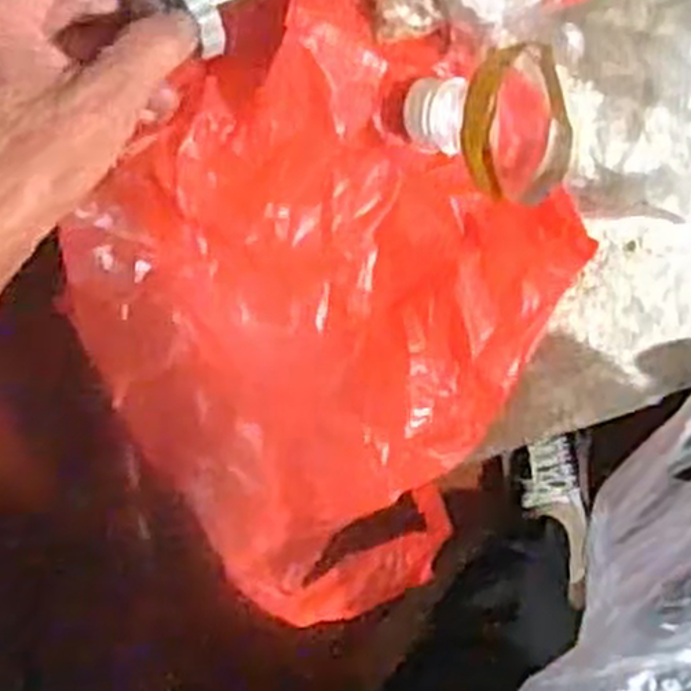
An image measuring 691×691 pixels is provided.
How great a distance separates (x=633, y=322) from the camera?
17.94 inches

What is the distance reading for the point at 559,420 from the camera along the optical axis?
1.531ft

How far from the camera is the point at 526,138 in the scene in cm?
44.9

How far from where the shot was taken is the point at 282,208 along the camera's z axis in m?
0.456

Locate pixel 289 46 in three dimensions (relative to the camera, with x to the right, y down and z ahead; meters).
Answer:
(-0.022, -0.118, 0.427)

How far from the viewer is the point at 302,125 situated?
44.6 centimetres

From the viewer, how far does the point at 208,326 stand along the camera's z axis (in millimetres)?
467

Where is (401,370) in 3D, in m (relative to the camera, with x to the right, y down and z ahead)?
(0.023, 0.009, 0.449)

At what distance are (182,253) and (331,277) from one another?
0.204 ft

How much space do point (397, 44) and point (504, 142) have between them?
0.203ft

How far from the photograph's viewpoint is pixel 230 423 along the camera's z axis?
445 mm

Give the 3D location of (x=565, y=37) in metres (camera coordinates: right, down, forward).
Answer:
(0.086, -0.122, 0.412)

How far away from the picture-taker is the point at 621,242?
45.4 cm

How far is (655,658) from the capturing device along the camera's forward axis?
37.2 centimetres

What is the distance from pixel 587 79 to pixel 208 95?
0.524 ft
